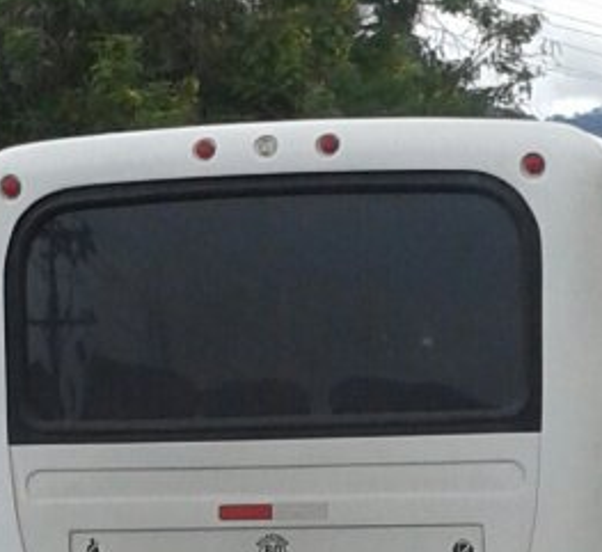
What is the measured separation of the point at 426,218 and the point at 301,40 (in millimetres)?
18518

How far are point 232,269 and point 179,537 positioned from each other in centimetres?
91

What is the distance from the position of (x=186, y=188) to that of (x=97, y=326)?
558 millimetres

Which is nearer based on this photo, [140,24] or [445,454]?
[445,454]

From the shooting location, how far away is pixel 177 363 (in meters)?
8.11

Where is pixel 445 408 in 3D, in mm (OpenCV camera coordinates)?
(460, 422, 7768)

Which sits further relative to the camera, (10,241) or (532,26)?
(532,26)

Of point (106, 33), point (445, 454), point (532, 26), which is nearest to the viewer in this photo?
point (445, 454)

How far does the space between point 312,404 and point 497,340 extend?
642 millimetres

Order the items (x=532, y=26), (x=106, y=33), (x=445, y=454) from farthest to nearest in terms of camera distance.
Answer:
(x=532, y=26), (x=106, y=33), (x=445, y=454)

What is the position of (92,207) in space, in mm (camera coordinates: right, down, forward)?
(-705, -231, 8326)

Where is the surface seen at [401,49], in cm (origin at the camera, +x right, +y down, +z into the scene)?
(121, -272, 2954)

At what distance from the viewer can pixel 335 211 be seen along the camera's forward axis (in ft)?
26.4

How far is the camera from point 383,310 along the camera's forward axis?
26.1ft

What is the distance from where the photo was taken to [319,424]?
787cm

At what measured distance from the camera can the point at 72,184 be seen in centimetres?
832

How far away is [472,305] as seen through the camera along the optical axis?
783 centimetres

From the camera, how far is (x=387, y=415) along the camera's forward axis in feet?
25.7

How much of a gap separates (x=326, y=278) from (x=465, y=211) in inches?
20.4

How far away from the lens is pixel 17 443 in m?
8.25

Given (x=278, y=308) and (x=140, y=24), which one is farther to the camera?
(x=140, y=24)

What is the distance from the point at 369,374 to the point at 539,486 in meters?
0.69

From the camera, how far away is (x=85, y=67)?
2649cm
